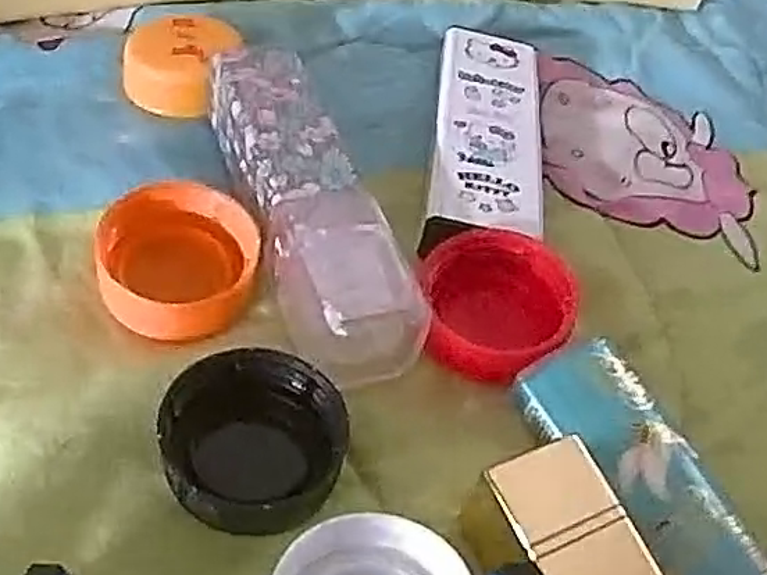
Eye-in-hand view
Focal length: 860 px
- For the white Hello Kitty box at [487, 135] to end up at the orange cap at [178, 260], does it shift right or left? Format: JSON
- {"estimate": "left"}
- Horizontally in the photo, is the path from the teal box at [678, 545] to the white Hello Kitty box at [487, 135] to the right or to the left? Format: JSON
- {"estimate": "left"}
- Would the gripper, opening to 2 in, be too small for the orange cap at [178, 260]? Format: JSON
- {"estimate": false}
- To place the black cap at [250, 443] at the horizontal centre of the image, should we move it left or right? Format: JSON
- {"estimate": "right"}
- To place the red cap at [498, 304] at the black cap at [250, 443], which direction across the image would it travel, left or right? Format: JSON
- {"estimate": "left"}
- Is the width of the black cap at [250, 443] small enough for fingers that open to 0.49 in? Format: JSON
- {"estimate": false}
